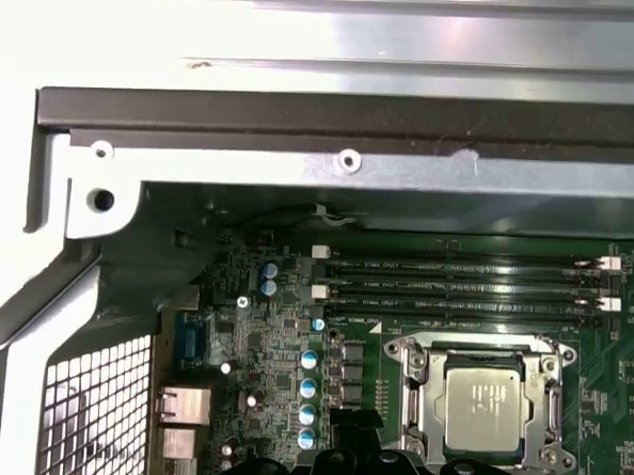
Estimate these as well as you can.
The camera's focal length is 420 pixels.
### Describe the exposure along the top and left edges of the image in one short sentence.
The metal there is very bright and partly washed out.

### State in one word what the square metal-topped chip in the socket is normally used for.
Computing

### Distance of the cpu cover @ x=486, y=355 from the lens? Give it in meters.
0.219

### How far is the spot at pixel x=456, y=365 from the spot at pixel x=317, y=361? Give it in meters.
0.073

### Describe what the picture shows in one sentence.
The picture looks down into an open metal computer case holding a green motherboard with a processor, memory slots and a grid-like vent at the lower left.

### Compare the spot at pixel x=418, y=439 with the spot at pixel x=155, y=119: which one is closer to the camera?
spot at pixel x=155, y=119

